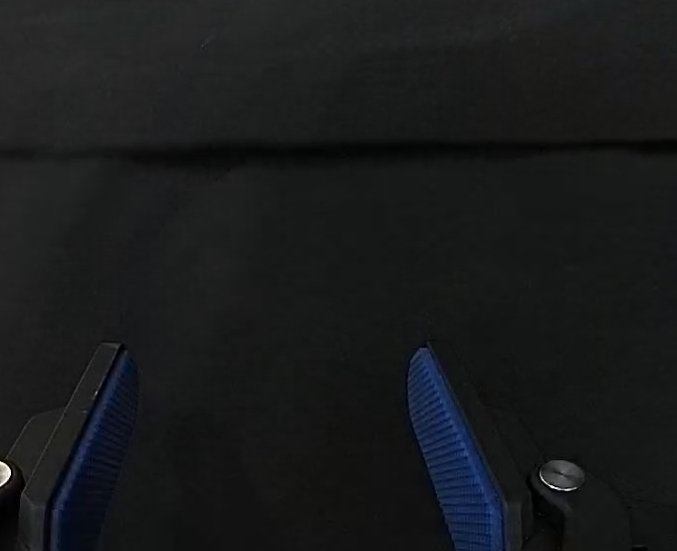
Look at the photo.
* **measured distance the point at (660, 428) to the point at (181, 15) (millimetres):** 194
* **farther one between the point at (181, 15) and the point at (209, 229):** point at (181, 15)
* **distance from camera to the point at (116, 62) (millimetres):** 191
* **depth reading for the point at (98, 246) (millimetres):** 160
